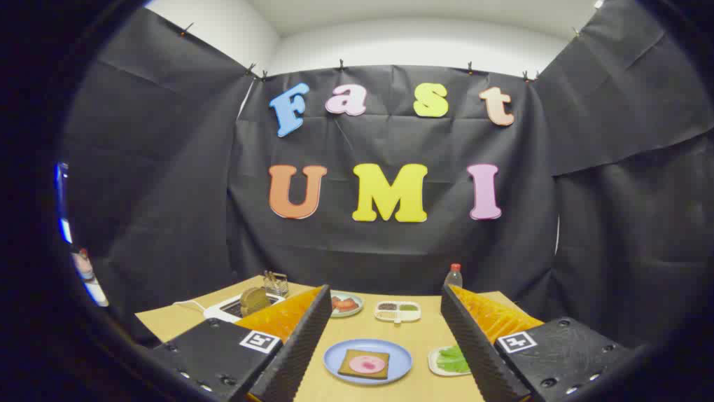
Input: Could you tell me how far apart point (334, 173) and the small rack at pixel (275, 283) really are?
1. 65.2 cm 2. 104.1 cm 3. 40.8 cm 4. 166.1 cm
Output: 1
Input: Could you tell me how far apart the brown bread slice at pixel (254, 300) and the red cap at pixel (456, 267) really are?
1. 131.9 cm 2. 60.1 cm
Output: 2
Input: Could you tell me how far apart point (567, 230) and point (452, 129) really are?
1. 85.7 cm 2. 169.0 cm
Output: 1
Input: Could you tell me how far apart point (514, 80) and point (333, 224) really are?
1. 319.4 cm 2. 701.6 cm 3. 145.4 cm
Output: 3
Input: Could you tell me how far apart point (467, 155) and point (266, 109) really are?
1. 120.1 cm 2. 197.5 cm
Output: 1
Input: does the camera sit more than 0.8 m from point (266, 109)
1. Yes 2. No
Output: 1
